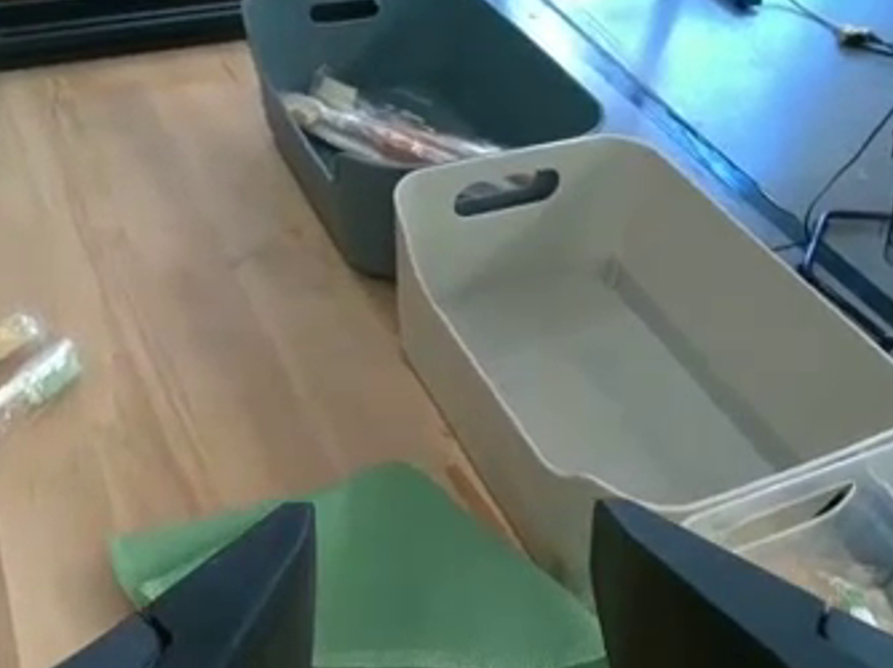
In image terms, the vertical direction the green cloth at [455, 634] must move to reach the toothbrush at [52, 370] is up.
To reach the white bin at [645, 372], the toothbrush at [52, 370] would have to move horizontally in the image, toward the right.
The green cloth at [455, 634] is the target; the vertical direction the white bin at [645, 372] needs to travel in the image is down.
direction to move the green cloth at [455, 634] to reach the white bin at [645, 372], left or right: right
